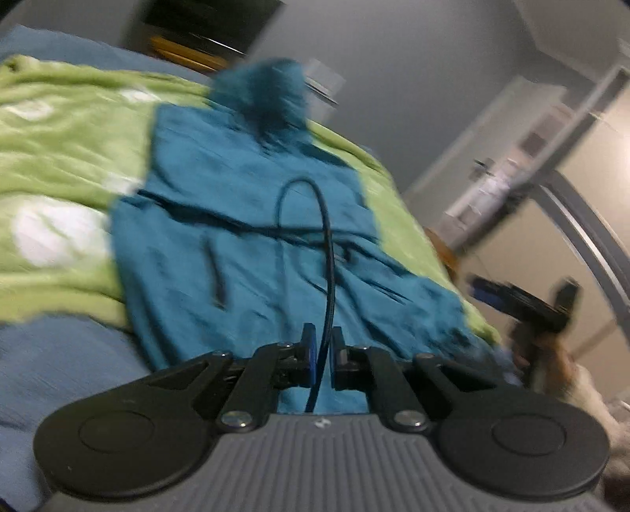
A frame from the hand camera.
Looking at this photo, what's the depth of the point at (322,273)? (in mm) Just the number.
545
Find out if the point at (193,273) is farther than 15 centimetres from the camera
yep
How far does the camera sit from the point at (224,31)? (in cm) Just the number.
138.3
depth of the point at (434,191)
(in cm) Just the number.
281.1
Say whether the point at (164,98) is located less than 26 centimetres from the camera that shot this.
nope
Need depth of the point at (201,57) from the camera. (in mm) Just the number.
1360
